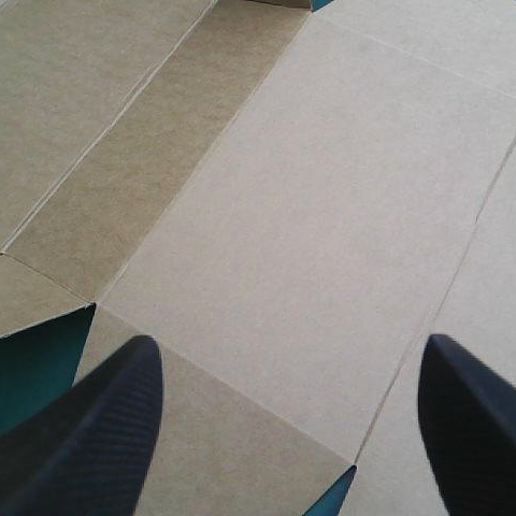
1. How much approach distance remains between the fingertips and the board at (292, 215) in inches? Return JSON.
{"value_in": 9.5}
2. Please check if the fingers are aligned to the board at (292, 215) within 1 inch. Return JSON.
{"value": false}
